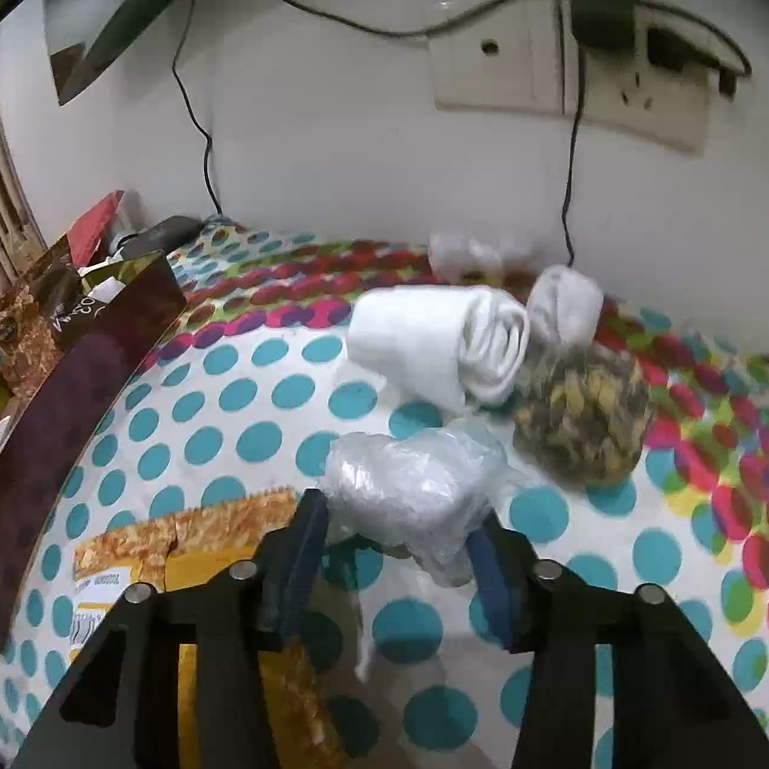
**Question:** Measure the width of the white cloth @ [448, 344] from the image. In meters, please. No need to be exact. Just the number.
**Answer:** 0.05

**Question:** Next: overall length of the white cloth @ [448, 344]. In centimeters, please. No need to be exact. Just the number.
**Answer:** 7

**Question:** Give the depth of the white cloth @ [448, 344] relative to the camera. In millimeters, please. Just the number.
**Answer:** 127

